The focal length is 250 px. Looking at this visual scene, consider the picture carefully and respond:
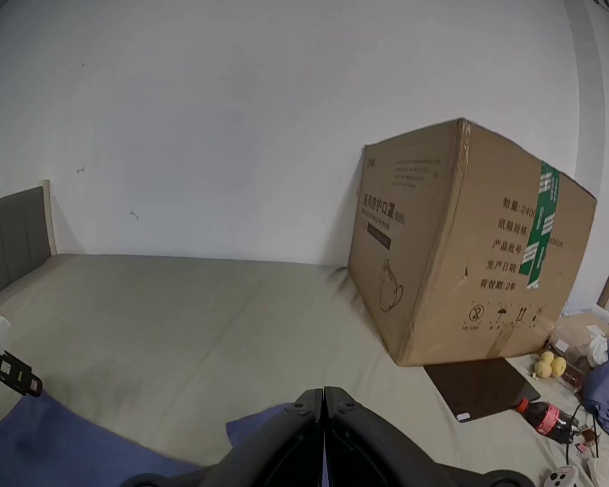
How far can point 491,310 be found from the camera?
16.88 inches

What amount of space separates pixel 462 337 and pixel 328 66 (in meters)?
1.004

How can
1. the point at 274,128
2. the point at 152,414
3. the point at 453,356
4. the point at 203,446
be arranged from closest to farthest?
the point at 203,446
the point at 152,414
the point at 453,356
the point at 274,128

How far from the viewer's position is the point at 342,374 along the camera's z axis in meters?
0.434

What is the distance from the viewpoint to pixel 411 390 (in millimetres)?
394

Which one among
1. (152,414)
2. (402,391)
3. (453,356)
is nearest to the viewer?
(152,414)

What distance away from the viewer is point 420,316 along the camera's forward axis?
43.3 cm

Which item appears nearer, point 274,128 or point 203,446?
point 203,446

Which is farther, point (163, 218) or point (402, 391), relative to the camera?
point (163, 218)

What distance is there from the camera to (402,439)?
0.054m

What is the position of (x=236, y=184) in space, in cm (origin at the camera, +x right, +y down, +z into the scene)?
(-26.2, -23.1, 94.5)

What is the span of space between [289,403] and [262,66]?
1063 mm

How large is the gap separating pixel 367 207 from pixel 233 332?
58.2 cm

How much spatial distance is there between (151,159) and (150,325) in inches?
27.76

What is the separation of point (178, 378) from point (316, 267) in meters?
0.698

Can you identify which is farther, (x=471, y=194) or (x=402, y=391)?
(x=402, y=391)

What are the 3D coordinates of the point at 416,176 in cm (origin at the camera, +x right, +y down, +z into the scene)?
(23.5, -15.1, 49.6)

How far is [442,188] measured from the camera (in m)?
0.391

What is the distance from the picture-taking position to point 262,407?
0.344 meters

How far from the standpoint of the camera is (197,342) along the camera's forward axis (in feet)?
1.584

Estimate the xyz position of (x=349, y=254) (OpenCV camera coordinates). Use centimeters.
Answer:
(18.9, 4.5, 104.4)

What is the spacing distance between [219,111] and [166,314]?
29.12 inches

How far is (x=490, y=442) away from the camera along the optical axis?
24.8cm
